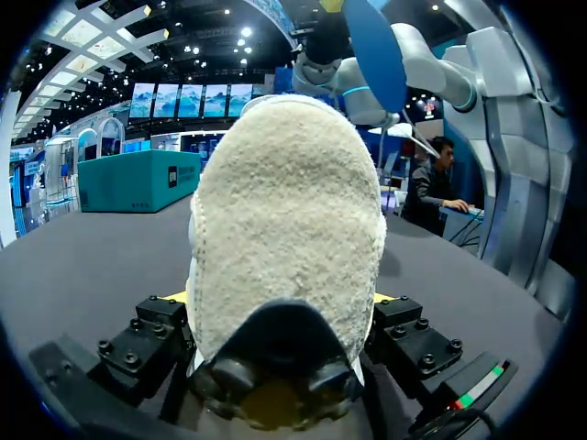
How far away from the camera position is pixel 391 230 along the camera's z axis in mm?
347

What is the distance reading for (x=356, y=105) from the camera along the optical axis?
370 mm

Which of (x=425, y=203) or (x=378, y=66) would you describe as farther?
(x=425, y=203)

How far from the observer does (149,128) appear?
3998mm

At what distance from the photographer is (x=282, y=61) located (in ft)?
13.77

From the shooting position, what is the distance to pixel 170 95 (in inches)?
152.18

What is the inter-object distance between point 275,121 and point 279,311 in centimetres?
5.3

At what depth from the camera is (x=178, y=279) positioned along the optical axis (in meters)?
0.16

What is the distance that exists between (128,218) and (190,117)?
533.2 cm

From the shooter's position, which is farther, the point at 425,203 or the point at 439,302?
the point at 425,203

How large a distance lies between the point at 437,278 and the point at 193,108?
5.77 metres

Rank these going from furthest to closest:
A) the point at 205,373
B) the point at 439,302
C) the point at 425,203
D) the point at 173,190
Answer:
the point at 425,203 > the point at 173,190 > the point at 439,302 > the point at 205,373

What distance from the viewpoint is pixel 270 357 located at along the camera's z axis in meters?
0.04

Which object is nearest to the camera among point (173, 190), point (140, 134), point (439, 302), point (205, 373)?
point (205, 373)

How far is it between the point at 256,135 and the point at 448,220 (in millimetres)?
1262

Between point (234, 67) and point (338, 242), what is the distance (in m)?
5.97

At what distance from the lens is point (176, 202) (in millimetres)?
467

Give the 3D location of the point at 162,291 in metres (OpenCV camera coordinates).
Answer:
(-0.111, 0.065, 0.138)

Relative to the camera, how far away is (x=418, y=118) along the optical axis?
3.52 m

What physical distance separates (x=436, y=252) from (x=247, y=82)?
5.68 meters

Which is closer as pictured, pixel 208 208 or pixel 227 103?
pixel 208 208

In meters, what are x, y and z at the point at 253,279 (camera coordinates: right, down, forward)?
(-0.009, 0.016, 0.050)

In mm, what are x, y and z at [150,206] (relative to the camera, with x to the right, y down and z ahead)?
(-300, -28, 349)
